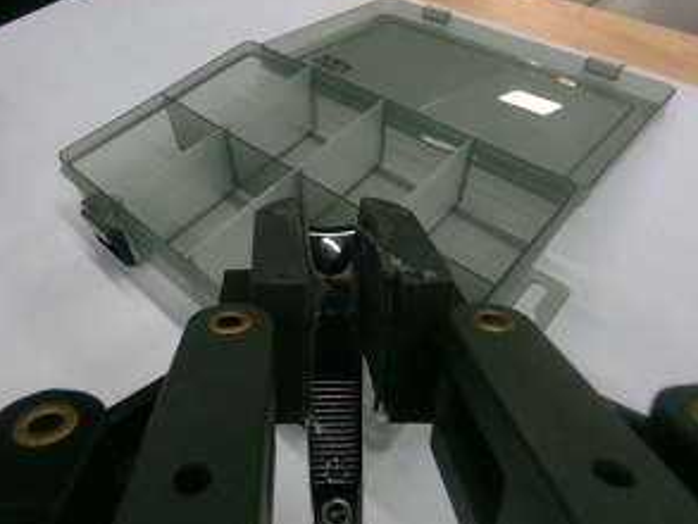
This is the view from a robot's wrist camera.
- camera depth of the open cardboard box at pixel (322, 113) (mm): open cardboard box not found
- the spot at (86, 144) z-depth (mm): 235
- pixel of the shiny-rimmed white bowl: shiny-rimmed white bowl not found
